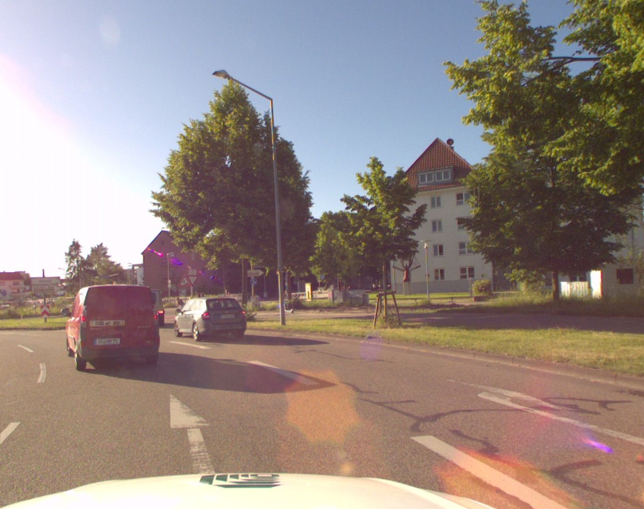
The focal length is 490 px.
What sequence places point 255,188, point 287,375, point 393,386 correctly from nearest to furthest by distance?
point 393,386, point 287,375, point 255,188

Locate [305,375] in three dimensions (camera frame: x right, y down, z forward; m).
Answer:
(-0.35, 2.10, 8.55)

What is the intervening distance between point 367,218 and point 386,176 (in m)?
1.57

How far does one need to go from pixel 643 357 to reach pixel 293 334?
9.88 m

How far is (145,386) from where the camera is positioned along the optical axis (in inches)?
298

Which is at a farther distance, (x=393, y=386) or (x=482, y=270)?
(x=482, y=270)

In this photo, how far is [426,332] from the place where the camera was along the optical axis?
15.0m

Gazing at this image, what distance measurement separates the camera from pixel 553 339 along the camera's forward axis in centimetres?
1218

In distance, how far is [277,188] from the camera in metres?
22.4

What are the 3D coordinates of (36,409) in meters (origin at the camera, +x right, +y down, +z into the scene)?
(-3.89, 2.07, 5.93)

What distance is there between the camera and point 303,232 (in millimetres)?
23746

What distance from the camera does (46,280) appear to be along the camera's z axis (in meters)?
27.6

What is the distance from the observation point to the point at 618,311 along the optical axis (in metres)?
18.0

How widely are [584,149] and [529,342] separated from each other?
13.5ft

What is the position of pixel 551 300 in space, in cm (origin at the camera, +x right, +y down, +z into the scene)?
(917, 194, 2213)

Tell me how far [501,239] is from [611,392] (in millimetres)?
14460

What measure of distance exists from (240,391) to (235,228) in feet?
48.2

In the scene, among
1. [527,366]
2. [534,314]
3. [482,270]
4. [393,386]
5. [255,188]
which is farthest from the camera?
[482,270]

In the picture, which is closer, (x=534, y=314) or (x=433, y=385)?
(x=433, y=385)

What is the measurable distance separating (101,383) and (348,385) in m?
4.17

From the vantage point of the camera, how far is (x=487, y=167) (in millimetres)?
22292

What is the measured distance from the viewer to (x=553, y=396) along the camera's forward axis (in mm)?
7014

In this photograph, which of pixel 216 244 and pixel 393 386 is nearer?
pixel 393 386
